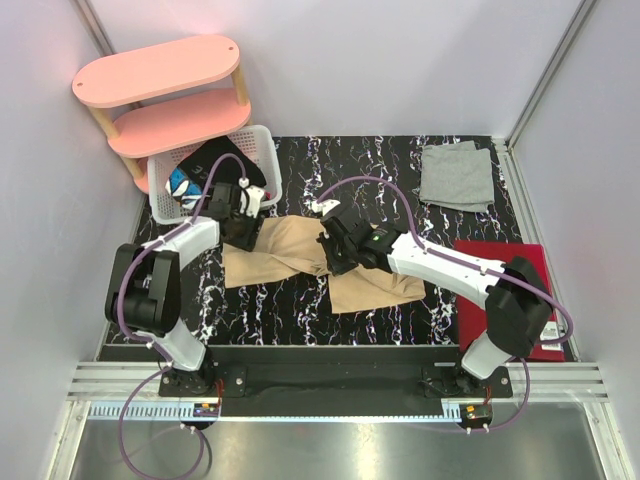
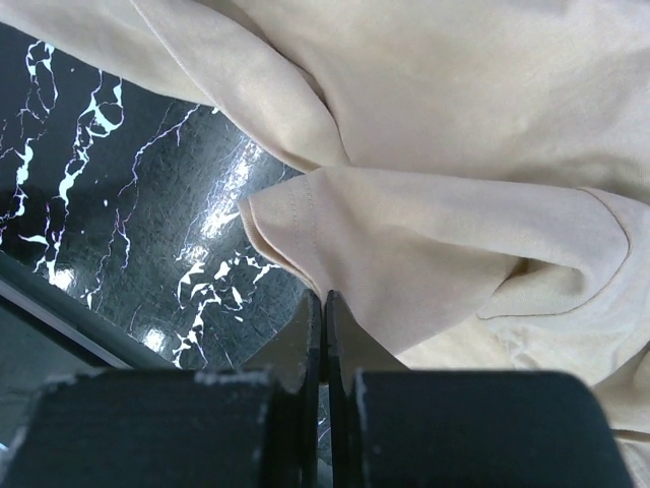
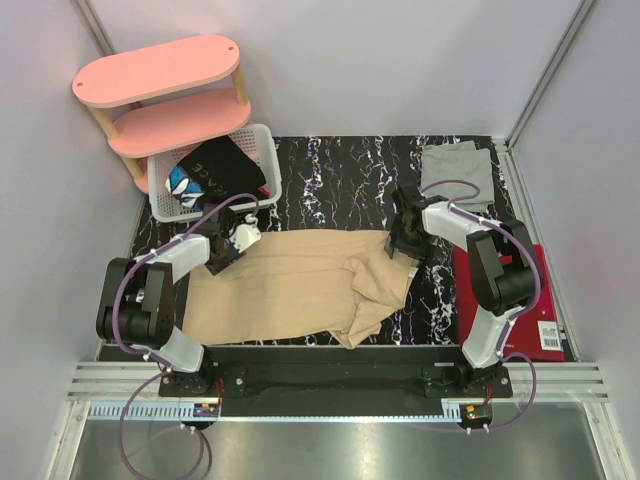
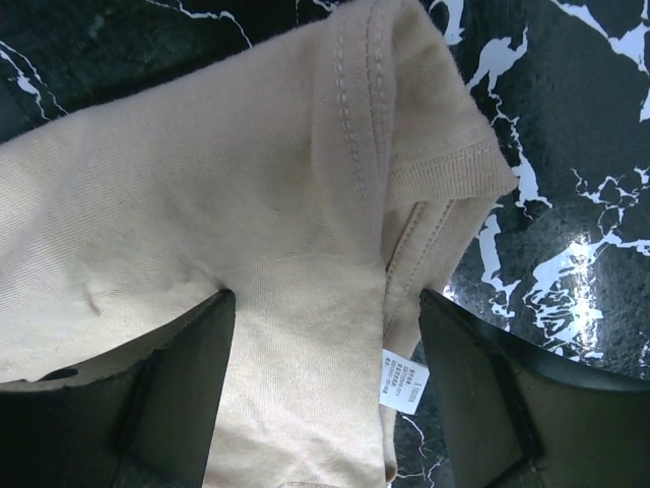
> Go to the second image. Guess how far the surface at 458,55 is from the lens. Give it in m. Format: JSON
{"estimate_m": 0.209}
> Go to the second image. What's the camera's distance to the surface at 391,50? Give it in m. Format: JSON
{"estimate_m": 0.214}
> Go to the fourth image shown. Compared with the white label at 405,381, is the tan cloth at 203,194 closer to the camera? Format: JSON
{"estimate": true}
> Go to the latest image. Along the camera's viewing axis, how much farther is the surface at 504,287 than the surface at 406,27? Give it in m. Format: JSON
{"estimate_m": 0.052}
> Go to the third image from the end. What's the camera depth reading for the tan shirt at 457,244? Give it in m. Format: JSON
{"estimate_m": 0.195}
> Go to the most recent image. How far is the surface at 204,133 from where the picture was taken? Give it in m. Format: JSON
{"estimate_m": 0.114}
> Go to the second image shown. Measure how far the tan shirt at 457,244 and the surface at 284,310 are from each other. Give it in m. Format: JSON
{"estimate_m": 0.127}
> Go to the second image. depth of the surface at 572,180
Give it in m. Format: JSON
{"estimate_m": 0.217}
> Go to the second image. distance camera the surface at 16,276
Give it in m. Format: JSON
{"estimate_m": 0.299}
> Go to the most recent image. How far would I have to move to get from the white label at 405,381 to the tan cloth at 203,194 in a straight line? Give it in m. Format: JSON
{"estimate_m": 0.118}
